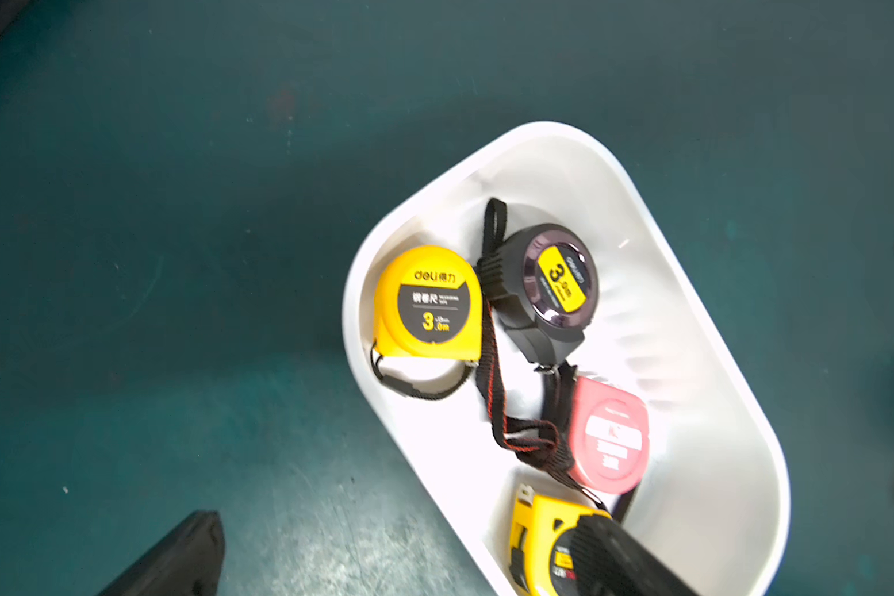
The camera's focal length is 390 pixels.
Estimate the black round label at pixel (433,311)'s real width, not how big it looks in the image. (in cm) 2.6
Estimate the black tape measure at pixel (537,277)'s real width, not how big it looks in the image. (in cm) 5.8
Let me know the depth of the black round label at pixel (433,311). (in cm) 18.8
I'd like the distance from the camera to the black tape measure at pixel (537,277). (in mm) 197
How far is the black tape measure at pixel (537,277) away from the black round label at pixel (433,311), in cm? 5.7
